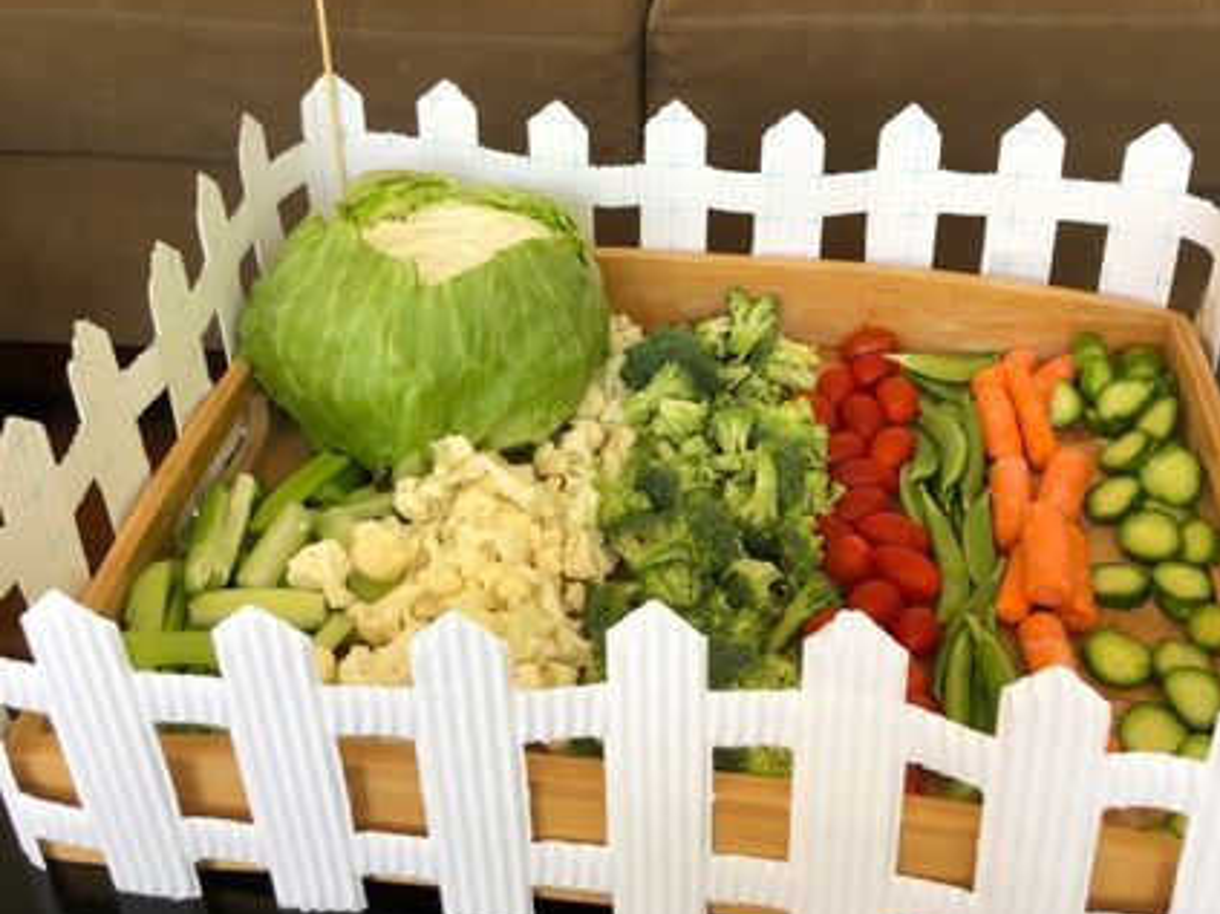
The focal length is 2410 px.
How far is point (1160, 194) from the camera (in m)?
1.371
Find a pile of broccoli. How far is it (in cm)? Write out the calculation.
Pixel: (719, 491)
Edges: (719, 687), (728, 295)
Apparent size = sqrt((728 - 719)**2 + (687 - 295)**2) = 392 px
Real size ~ 19.9 cm
Depth = focal length * real size / apparent size = 2410 * 19.9 / 392 = 122.3 cm
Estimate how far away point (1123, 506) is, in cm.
125.3
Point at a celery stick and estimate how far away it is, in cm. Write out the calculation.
Pixel: (269, 601)
Edges: (191, 606), (327, 609)
Apparent size = sqrt((327 - 191)**2 + (609 - 606)**2) = 136 px
Real size ~ 6.4 cm
Depth = focal length * real size / apparent size = 2410 * 6.4 / 136 = 113.4 cm
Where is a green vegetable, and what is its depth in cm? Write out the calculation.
Pixel: (428, 318)
Edges: (240, 341), (604, 298)
Apparent size = sqrt((604 - 240)**2 + (341 - 298)**2) = 367 px
Real size ~ 18.9 cm
Depth = focal length * real size / apparent size = 2410 * 18.9 / 367 = 124.1 cm
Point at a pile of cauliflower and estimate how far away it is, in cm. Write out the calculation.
Pixel: (483, 546)
Edges: (318, 670), (633, 436)
Apparent size = sqrt((633 - 318)**2 + (670 - 436)**2) = 392 px
Real size ~ 18.9 cm
Depth = focal length * real size / apparent size = 2410 * 18.9 / 392 = 116.2 cm
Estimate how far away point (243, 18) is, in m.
1.773
